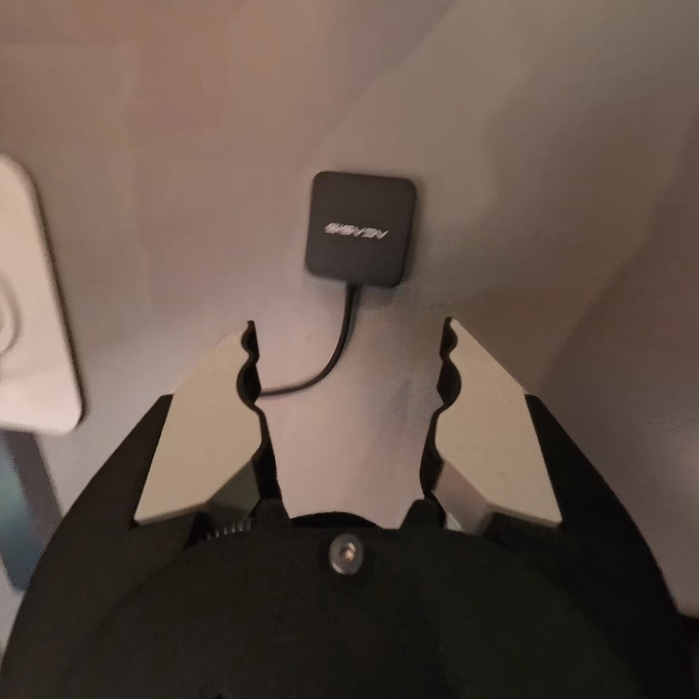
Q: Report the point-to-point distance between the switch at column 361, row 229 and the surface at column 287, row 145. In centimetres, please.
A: 7.3 cm
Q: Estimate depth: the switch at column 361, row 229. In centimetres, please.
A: 17.2 cm
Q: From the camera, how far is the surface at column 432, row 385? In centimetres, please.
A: 19.9 cm
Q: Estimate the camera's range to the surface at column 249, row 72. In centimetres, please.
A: 17.6 cm
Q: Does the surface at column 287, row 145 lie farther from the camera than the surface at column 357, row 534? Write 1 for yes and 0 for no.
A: 1
